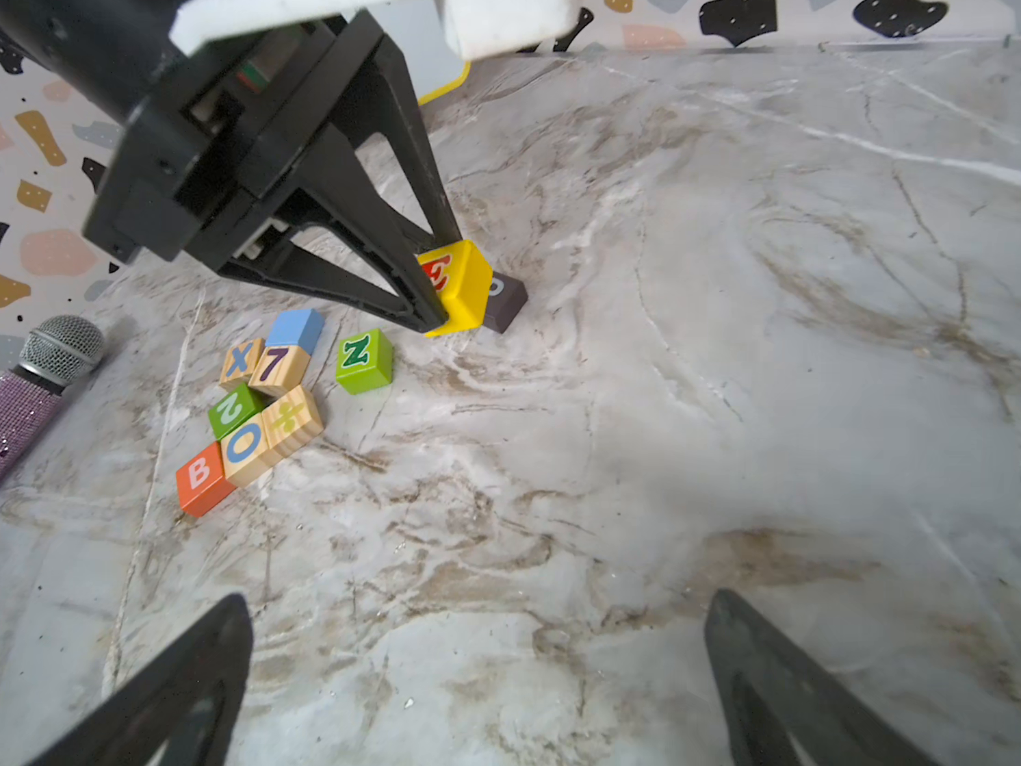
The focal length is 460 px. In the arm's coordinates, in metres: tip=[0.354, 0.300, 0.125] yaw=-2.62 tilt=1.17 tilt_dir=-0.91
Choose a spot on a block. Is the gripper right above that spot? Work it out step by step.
Block: at (455, 266)
Spot straight below the gripper: (572, 678)
Offset right in the image: about -0.015 m
Offset up in the image: about 0.118 m
Image right, in the arm's axes = (cos(yaw), sin(yaw)) = (cos(-2.62), sin(-2.62)) = (-0.867, -0.498)
Image up, in the arm's axes = (-sin(yaw), cos(yaw)) = (0.498, -0.867)
Move = offset right * image right + offset up * image up = -0.015 * (-0.867, -0.498) + 0.118 * (0.498, -0.867) = (0.072, -0.095) m
Target = tip + move = (0.354, 0.300) + (0.072, -0.095) = (0.426, 0.205) m
Distance to move = sqrt(0.072^2 + (-0.095)^2) = 0.119 m
Lined up (within 0.02 m)? 0.119 >= 0.02, so no
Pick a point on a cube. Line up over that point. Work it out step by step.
Cube: at (240, 406)
Spot straight below the gripper: (572, 678)
Offset right in the image: about -0.191 m
Offset up in the image: about 0.139 m
Image right, in the arm's axes = (cos(yaw), sin(yaw)) = (cos(-2.62), sin(-2.62)) = (-0.867, -0.498)
Image up, in the arm's axes = (-sin(yaw), cos(yaw)) = (0.498, -0.867)
Move = offset right * image right + offset up * image up = -0.191 * (-0.867, -0.498) + 0.139 * (0.498, -0.867) = (0.235, -0.025) m
Target = tip + move = (0.354, 0.300) + (0.235, -0.025) = (0.589, 0.275) m
Distance to move = sqrt(0.235^2 + (-0.025)^2) = 0.236 m
Lined up before the move (within 0.02 m)? 0.236 >= 0.02, so no
